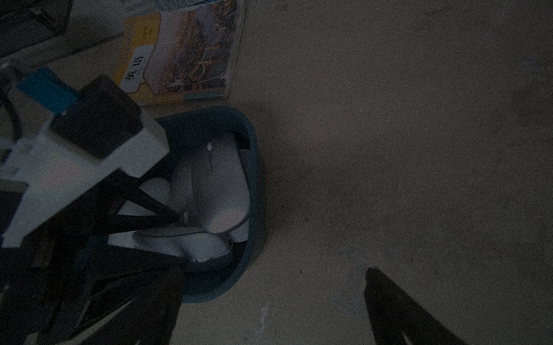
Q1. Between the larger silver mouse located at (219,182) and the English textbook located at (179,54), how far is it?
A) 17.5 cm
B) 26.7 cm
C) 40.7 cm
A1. B

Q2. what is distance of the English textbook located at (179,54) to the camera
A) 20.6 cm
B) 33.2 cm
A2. B

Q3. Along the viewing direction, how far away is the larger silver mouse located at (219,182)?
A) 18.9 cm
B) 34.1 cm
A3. A

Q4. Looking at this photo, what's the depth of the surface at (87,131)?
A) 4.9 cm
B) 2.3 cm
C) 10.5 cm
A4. C

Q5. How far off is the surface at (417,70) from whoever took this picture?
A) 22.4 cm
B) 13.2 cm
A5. A

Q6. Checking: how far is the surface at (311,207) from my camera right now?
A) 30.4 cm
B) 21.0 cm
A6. B

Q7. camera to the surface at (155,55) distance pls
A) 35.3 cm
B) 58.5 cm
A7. A

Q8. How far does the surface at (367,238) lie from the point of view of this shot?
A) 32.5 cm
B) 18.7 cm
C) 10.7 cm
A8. B

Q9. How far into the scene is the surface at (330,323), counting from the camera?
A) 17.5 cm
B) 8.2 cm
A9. A

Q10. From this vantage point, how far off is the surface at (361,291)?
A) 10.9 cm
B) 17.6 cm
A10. B

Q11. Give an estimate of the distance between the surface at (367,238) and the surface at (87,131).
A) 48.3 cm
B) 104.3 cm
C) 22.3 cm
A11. C

